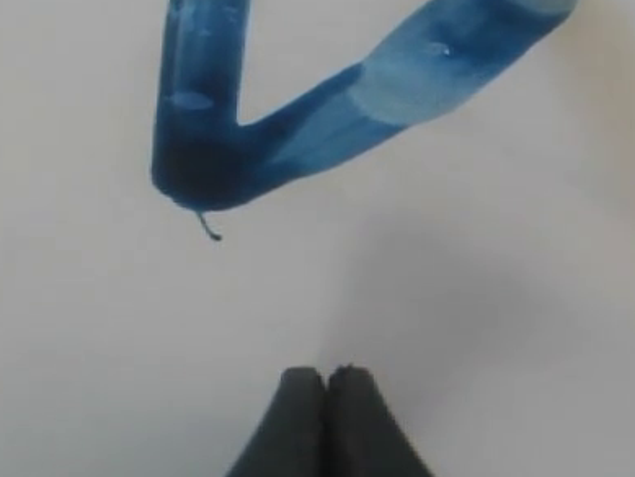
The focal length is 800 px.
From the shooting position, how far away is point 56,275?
0.482 feet

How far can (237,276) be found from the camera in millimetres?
149

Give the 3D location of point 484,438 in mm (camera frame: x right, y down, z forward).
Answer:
(29, 35, 144)

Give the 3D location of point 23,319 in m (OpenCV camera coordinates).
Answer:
(-0.052, 0.014, 0.144)

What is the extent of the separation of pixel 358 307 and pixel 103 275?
4.7 cm

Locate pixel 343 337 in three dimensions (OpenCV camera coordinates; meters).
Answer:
(0.005, 0.018, 0.147)

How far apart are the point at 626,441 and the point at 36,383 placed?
0.342 ft

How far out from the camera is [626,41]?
172mm

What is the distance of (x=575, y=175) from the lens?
0.527 ft

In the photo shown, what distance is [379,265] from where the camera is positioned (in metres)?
0.152

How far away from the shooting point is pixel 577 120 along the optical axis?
0.540 feet

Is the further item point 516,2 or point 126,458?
point 516,2

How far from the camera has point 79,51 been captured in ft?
0.529

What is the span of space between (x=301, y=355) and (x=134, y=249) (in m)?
0.037

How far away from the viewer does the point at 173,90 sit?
0.160 meters

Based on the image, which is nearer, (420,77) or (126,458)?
(126,458)

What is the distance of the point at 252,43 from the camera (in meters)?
0.165

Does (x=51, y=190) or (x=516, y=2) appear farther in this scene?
(x=516, y=2)

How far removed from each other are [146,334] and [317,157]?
0.047 m

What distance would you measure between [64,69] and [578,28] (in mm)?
107

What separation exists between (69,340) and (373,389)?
0.205ft
